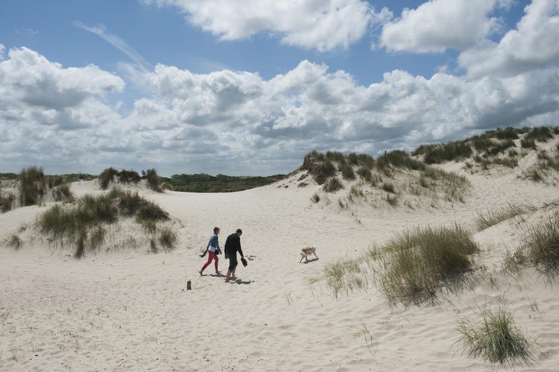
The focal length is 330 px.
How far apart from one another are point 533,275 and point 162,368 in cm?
589

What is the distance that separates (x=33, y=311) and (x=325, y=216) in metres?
13.6

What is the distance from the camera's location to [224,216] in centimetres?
1878

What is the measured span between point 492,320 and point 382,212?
14066 mm

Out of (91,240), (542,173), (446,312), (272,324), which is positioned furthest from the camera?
(542,173)

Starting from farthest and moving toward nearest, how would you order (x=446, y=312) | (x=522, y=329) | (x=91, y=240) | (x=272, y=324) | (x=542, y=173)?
(x=542, y=173), (x=91, y=240), (x=272, y=324), (x=446, y=312), (x=522, y=329)

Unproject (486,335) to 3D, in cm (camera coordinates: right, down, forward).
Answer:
(267, 194, 426)

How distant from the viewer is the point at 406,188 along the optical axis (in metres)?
20.2

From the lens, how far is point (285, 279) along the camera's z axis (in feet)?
31.9

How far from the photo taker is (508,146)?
28359mm

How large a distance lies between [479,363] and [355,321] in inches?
82.3

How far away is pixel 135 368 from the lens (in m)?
4.96

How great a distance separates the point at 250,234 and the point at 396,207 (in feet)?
27.6

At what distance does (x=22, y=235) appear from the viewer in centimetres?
1452

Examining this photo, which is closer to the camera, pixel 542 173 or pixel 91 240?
pixel 91 240

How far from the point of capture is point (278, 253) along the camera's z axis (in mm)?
13445

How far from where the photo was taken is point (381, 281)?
6688 mm

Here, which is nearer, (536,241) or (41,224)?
(536,241)

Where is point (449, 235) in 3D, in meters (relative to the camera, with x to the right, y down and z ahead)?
(3.60, 1.05, 6.98)

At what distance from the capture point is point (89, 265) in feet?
41.2

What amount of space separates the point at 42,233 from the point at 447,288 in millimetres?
15911

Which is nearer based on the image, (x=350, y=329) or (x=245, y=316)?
(x=350, y=329)

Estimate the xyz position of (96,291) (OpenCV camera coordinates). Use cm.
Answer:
(-513, 296, 923)
